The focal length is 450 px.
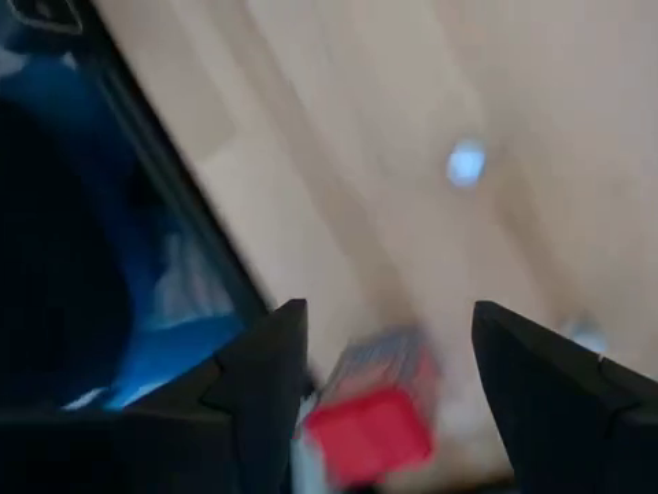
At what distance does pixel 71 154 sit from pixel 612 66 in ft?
1.77

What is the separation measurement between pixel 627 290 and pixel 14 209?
52.5 centimetres

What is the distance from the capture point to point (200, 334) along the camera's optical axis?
1.973 ft

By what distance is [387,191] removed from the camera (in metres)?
0.28

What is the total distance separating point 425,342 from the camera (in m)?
0.30

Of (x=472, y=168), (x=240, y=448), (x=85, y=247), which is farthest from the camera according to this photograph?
(x=85, y=247)

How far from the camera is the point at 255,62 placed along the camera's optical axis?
283 mm

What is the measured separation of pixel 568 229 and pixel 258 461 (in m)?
0.24

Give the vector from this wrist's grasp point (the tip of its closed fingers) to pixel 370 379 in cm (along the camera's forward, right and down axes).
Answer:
(14.5, 0.8, 5.7)

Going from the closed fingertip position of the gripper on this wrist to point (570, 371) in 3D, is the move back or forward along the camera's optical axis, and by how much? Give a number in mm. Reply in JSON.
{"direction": "back", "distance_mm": 41}

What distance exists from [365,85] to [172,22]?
135 mm

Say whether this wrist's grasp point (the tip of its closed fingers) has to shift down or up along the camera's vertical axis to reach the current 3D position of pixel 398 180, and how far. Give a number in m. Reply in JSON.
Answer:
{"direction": "up", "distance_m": 0.059}

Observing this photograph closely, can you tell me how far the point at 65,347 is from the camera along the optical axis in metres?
0.49

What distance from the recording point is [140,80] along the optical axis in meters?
0.31

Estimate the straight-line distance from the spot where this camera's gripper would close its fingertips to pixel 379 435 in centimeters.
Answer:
15.2

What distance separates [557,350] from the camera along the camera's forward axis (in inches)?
2.97

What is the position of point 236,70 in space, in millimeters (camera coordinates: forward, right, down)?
(288, -59, -113)

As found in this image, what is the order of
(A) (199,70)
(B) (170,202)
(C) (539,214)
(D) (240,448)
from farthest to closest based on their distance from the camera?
1. (B) (170,202)
2. (A) (199,70)
3. (C) (539,214)
4. (D) (240,448)

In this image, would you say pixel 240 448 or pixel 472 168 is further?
pixel 472 168

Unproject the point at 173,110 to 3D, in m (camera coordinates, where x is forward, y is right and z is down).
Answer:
(0.310, -0.106, -0.093)

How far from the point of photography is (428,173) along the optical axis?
26.9 centimetres

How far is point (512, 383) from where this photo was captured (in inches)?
3.30

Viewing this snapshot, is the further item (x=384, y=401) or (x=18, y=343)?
(x=18, y=343)

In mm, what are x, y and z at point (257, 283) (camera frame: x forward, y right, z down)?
(329, -52, 26)

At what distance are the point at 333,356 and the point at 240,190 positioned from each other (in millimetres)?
136

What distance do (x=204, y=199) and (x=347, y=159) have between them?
0.11m

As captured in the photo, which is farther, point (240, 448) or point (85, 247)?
point (85, 247)
